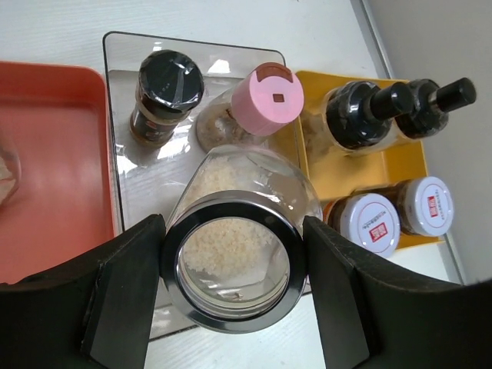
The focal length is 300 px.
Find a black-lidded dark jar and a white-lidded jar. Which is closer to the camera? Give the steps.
Black-lidded dark jar: at (170, 86), depth ≈ 18.2 cm
White-lidded jar: at (364, 218), depth ≈ 25.6 cm
Comparison: 18.2 < 25.6
Closer: black-lidded dark jar
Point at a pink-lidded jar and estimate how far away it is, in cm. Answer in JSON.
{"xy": [265, 101], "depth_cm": 20.8}
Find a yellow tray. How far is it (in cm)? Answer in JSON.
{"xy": [335, 176], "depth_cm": 36.5}
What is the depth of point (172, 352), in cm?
26.9
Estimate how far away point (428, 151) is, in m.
0.48
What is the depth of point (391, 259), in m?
0.39
